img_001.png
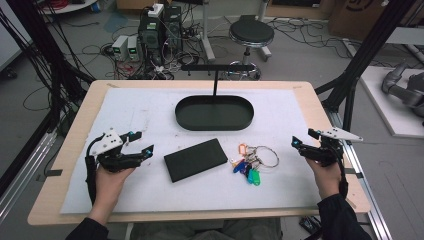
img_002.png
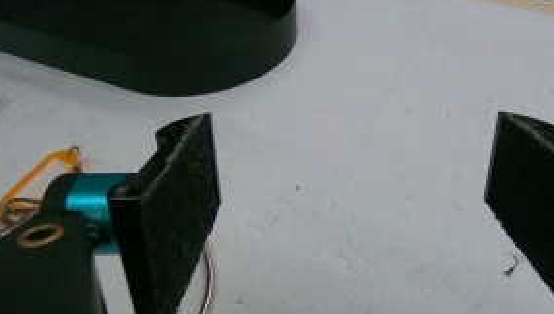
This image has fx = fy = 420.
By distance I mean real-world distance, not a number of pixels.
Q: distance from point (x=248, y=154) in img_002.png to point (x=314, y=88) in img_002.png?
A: 7.1cm
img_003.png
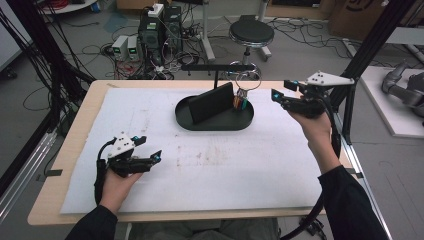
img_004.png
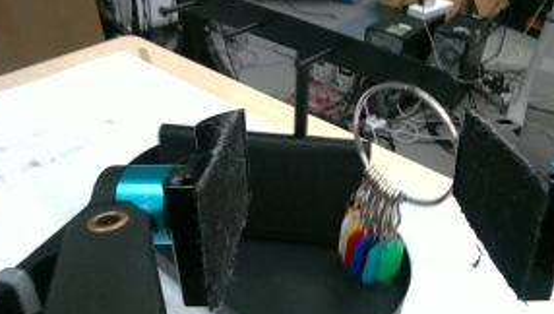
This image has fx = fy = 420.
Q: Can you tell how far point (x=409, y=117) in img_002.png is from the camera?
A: 24.8cm
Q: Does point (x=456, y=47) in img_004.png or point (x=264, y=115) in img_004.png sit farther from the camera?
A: point (x=456, y=47) in img_004.png
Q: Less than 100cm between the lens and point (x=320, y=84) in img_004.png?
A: no
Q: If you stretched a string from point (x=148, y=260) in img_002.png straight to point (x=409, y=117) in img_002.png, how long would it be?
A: 20.4cm
